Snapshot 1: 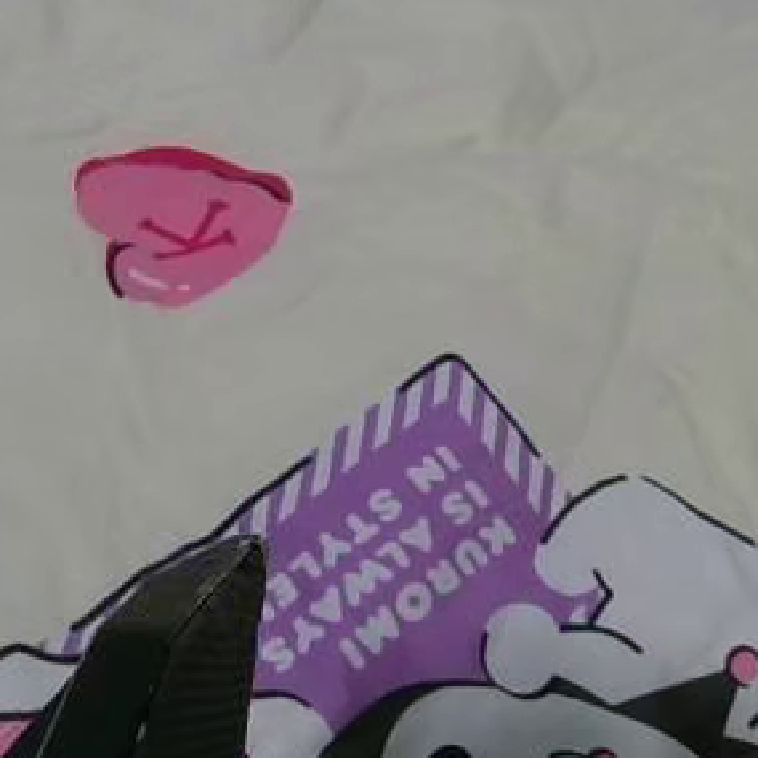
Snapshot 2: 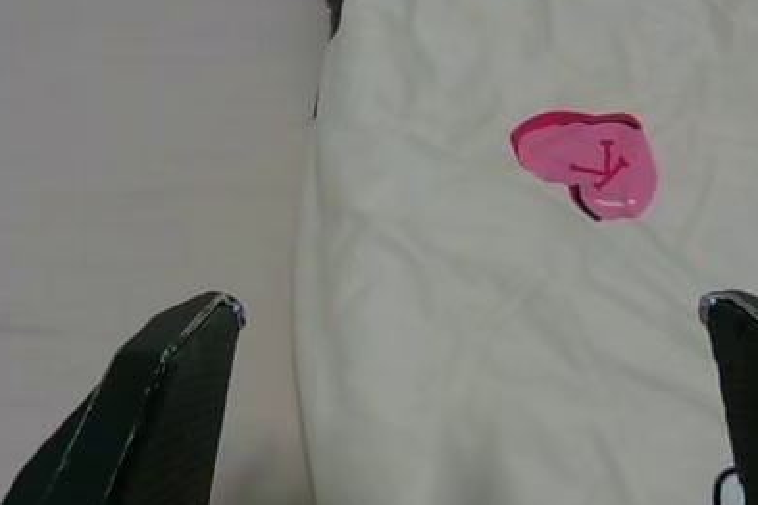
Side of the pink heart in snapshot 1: left.
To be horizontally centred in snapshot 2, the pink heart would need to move left.
